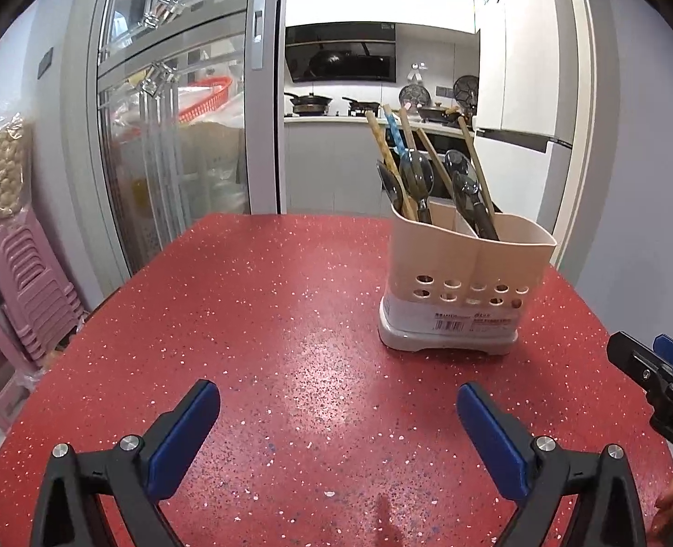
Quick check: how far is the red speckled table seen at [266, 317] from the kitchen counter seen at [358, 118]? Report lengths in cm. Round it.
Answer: 179cm.
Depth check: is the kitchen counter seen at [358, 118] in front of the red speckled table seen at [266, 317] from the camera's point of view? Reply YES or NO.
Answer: NO.
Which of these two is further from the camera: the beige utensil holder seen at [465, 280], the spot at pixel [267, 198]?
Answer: The spot at pixel [267, 198].
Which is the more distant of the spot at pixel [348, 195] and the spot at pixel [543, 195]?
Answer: The spot at pixel [348, 195].
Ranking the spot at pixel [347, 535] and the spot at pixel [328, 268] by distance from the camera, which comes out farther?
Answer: The spot at pixel [328, 268].
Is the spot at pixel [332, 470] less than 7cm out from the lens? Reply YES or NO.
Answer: NO.
